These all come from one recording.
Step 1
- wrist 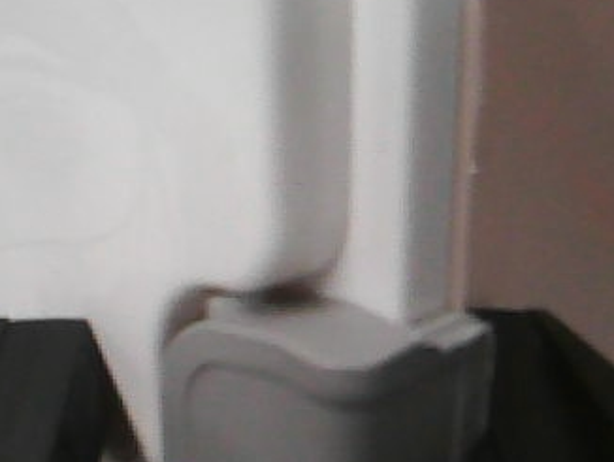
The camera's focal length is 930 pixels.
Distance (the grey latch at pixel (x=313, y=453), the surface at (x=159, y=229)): 3.1 cm
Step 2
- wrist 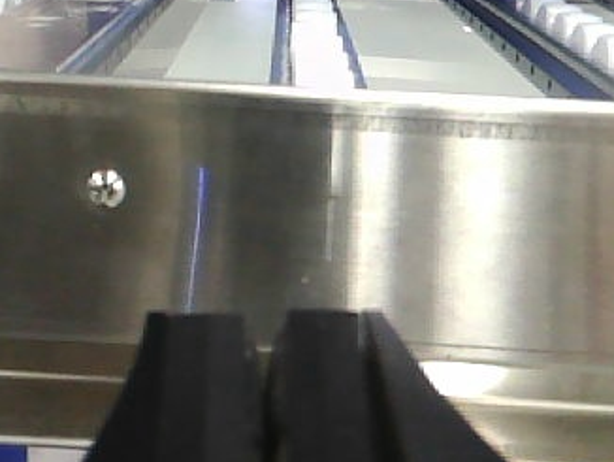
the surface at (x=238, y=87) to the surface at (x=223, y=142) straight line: 1.3 cm
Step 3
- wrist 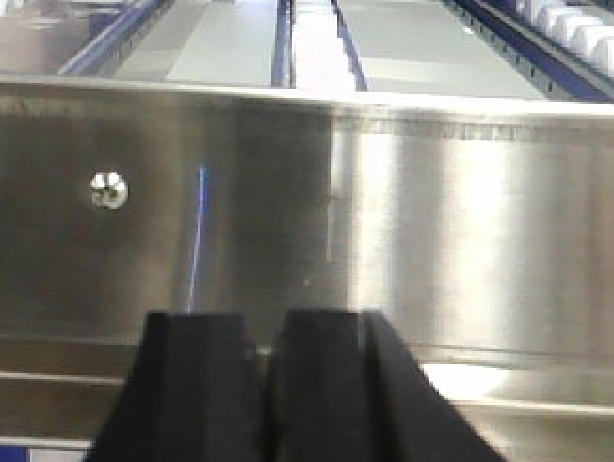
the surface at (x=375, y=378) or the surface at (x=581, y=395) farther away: the surface at (x=581, y=395)
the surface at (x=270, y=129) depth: 20.4 cm
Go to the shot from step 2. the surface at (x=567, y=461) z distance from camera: 23.3 cm
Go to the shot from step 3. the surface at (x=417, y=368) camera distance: 10.0 cm
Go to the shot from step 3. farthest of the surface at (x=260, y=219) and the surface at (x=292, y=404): the surface at (x=260, y=219)
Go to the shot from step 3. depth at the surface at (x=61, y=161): 20.8 cm
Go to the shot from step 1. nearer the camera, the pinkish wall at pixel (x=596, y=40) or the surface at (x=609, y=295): the pinkish wall at pixel (x=596, y=40)
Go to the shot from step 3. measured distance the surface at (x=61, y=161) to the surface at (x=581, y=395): 13.5 cm
